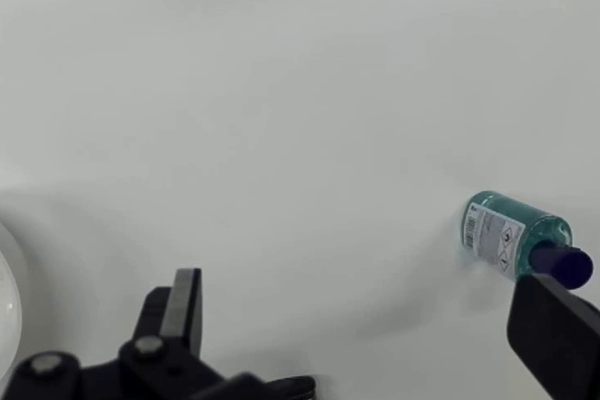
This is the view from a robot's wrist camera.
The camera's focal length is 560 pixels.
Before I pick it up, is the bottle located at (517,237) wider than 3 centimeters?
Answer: Yes.
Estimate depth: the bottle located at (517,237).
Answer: 34.5 centimeters.
